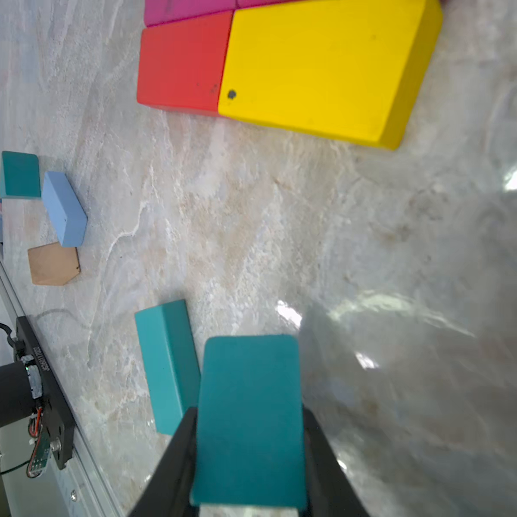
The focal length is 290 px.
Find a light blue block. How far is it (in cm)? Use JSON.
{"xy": [68, 218], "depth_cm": 21.8}
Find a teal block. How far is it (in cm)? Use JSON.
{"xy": [249, 418], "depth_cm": 8.1}
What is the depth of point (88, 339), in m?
0.247
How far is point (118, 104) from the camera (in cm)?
18.2
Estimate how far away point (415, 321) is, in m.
0.082
